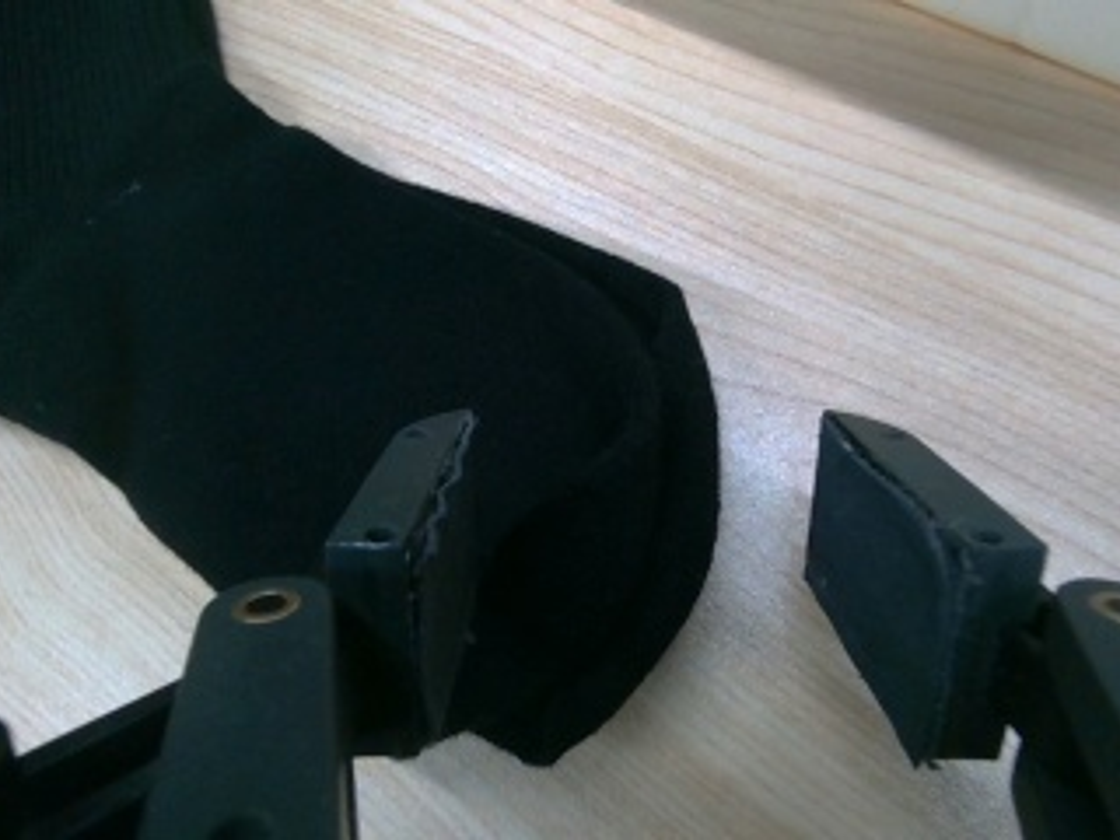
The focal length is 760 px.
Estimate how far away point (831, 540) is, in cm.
9.3
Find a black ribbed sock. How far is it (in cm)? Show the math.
Pixel: (201, 299)
Opposite edges: (158, 533), (376, 175)
Size in pixels = sqrt((376 - 158)**2 + (533 - 175)**2) = 419 px
True size ~ 8.1 cm
Depth = focal length * true size / size in pixels = 760 * 8.1 / 419 = 14.7 cm
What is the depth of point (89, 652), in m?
0.142
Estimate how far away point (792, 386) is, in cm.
13.1
